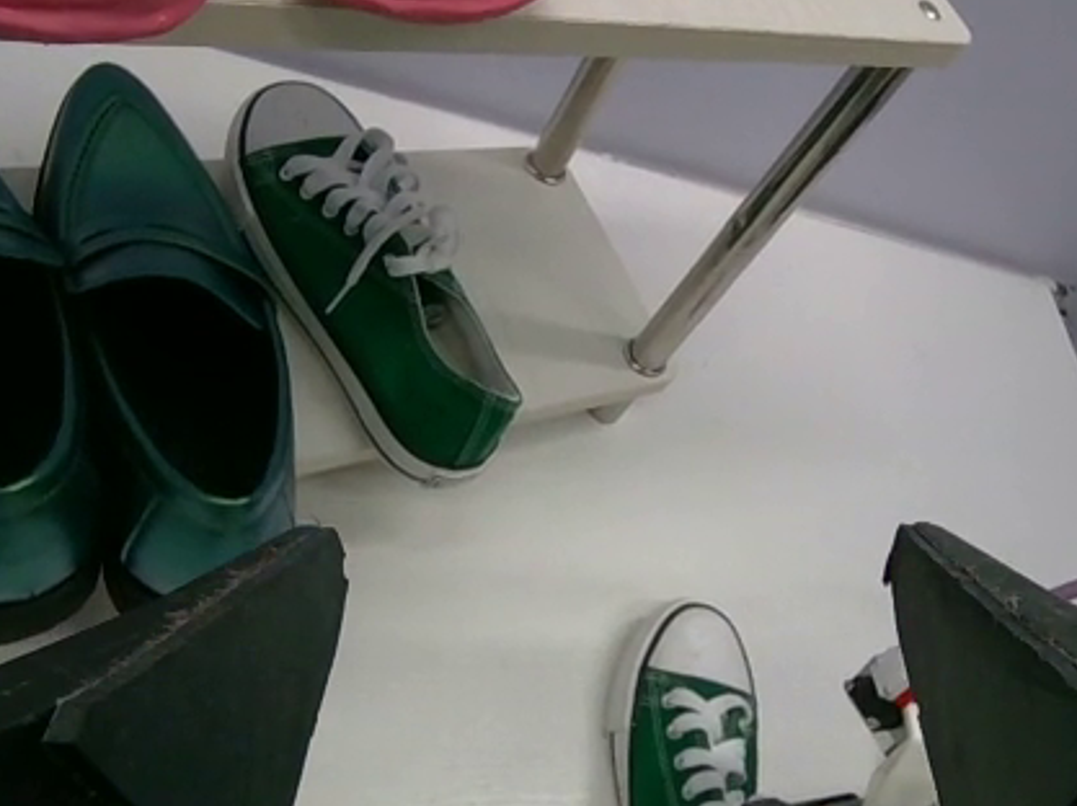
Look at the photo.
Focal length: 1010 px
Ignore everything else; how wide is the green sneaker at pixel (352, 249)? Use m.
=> Around 0.097 m.
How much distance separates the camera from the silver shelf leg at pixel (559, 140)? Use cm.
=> Around 66.9 cm.
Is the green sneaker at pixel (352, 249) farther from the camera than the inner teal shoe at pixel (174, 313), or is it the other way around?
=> The green sneaker.
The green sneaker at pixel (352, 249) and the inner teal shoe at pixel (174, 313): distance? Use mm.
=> Around 112 mm.
